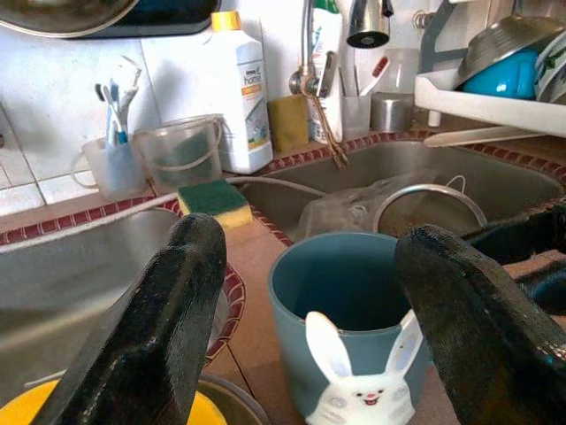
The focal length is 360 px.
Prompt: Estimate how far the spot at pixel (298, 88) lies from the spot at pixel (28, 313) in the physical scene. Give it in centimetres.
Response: approximately 55.0 cm

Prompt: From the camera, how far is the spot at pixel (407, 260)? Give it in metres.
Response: approximately 0.100 m

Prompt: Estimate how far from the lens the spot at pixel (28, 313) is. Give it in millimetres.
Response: approximately 492 mm

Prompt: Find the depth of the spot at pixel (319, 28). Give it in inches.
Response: approximately 23.1 in

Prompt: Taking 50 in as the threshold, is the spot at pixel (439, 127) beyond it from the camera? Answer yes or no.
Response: no

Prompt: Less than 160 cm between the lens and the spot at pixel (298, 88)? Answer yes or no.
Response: yes

